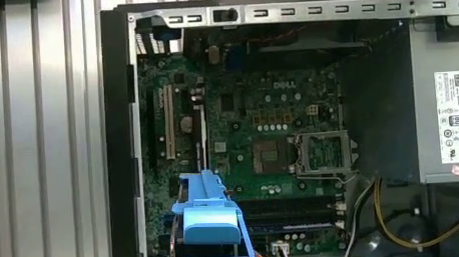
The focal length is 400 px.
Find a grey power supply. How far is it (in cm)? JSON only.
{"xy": [457, 102], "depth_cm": 33.2}
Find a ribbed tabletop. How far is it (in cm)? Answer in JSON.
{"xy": [15, 186], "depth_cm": 48.7}
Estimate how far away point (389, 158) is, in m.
0.377
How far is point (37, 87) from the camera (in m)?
0.494
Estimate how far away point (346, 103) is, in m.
0.471
